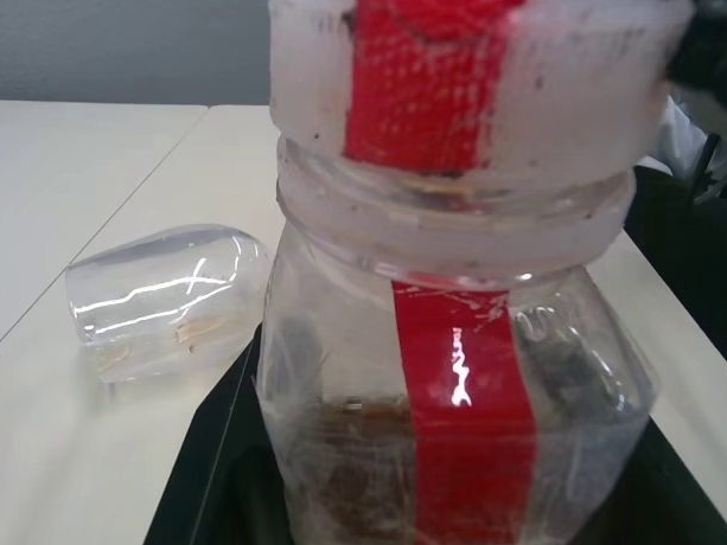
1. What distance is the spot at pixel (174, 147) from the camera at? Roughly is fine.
18 in
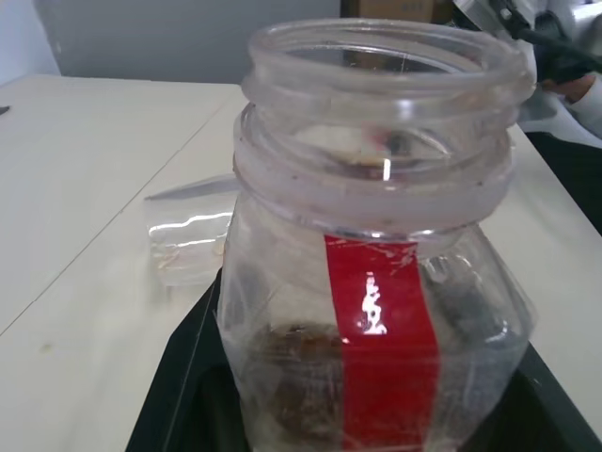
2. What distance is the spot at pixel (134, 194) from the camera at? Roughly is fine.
13 in
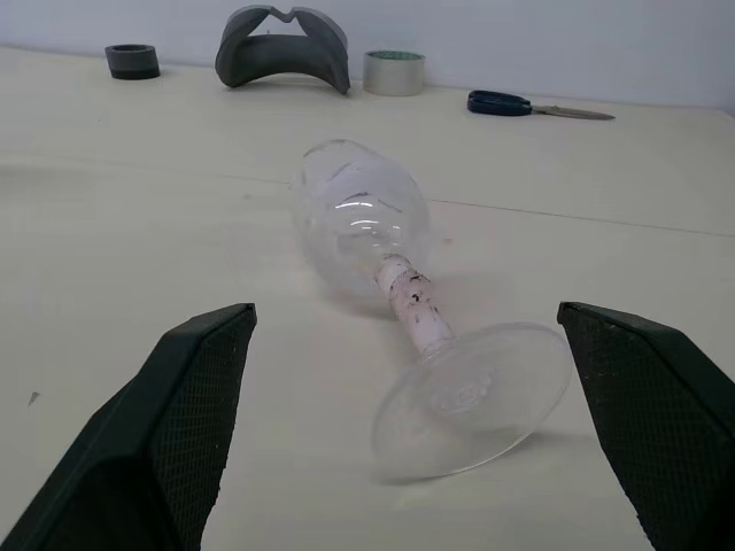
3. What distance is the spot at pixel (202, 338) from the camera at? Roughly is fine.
3 in
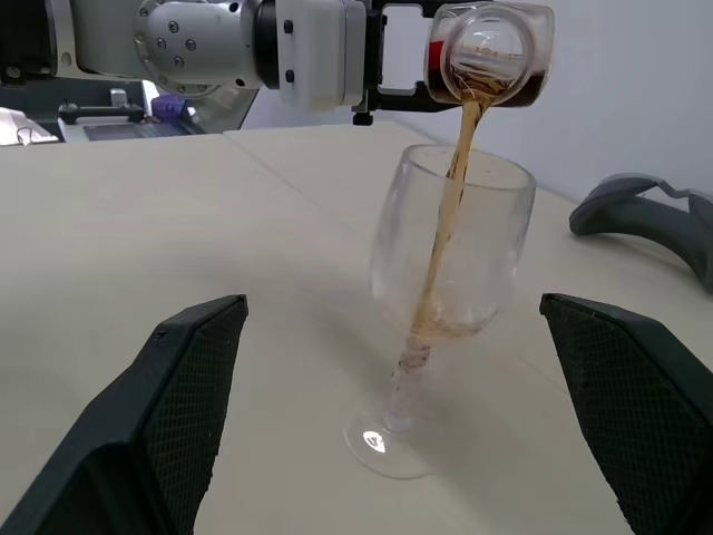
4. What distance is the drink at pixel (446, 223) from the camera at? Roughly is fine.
7 in
